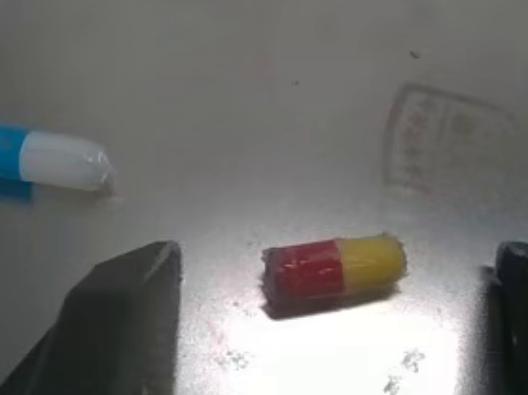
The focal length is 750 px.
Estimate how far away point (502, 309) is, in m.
0.105
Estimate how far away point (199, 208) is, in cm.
11.2
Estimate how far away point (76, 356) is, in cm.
7.6
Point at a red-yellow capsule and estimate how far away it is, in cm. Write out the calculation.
Location: (324, 269)
Edges: (266, 275), (405, 260)
Size in the image = sqrt((405 - 266)^2 + (275 - 260)^2) = 140 px
Real size ≈ 1.9 cm
Depth = focal length * real size / size in the image = 750 * 1.9 / 140 = 10.2 cm
